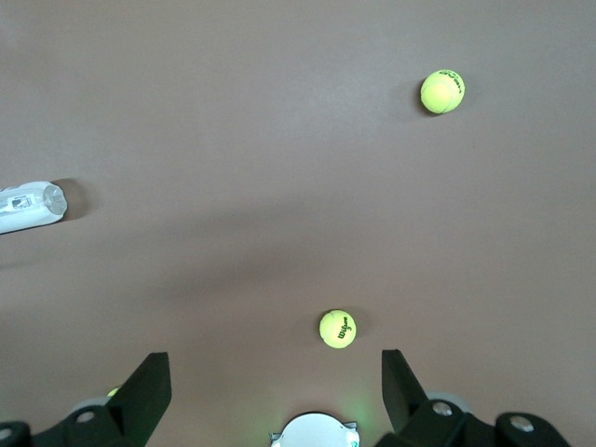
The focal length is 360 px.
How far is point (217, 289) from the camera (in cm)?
70.1
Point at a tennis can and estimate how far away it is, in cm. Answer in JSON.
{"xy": [28, 207], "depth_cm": 59.9}
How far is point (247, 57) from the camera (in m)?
0.607
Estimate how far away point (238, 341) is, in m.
0.726
